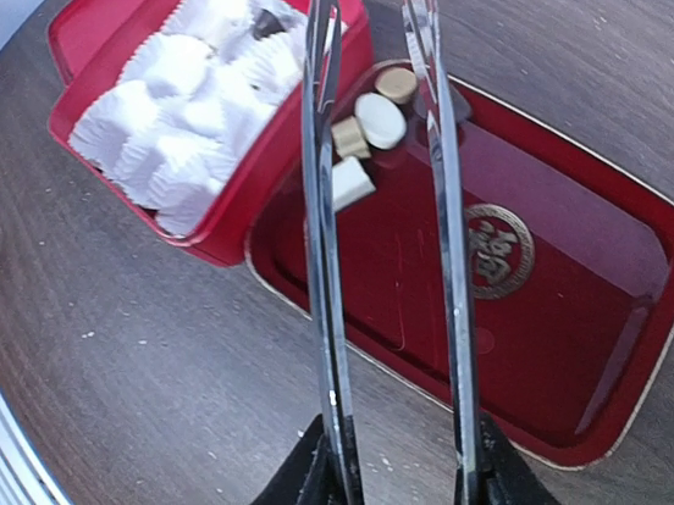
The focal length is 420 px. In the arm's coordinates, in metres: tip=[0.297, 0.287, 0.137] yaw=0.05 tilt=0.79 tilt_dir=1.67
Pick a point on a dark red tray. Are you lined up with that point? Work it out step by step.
Dark red tray: pixel (586, 287)
Spot straight below the gripper: (416, 394)
Gap right in the image ≈ 0.101 m
Gap up in the image ≈ 0.054 m
Image right, in the arm's axes = (cos(yaw), sin(yaw)) = (cos(0.05), sin(0.05)) = (0.999, 0.050)
Image up, in the arm's axes = (-sin(yaw), cos(yaw)) = (-0.050, 0.999)
Move = gap right × image right + gap up × image up = 0.101 × (0.999, 0.050) + 0.054 × (-0.050, 0.999) = (0.098, 0.059) m
Target = tip + move = (0.297, 0.287) + (0.098, 0.059) = (0.395, 0.346) m
Length of the move = √(0.098² + 0.059²) = 0.114 m
Lined up (within 0.02 m)? 0.114 ≥ 0.02, so no
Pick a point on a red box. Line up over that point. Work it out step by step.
Red box: pixel (263, 181)
Spot straight below the gripper: (416, 394)
Gap right in the image ≈ -0.080 m
Gap up in the image ≈ 0.113 m
Image right, in the arm's axes = (cos(yaw), sin(yaw)) = (cos(0.05), sin(0.05)) = (0.999, 0.050)
Image up, in the arm's axes = (-sin(yaw), cos(yaw)) = (-0.050, 0.999)
Move = gap right × image right + gap up × image up = -0.080 × (0.999, 0.050) + 0.113 × (-0.050, 0.999) = (-0.086, 0.109) m
Target = tip + move = (0.297, 0.287) + (-0.086, 0.109) = (0.211, 0.396) m
Length of the move = √((-0.086)² + 0.109²) = 0.139 m
Lined up before moving (within 0.02 m)? 0.139 ≥ 0.02, so no
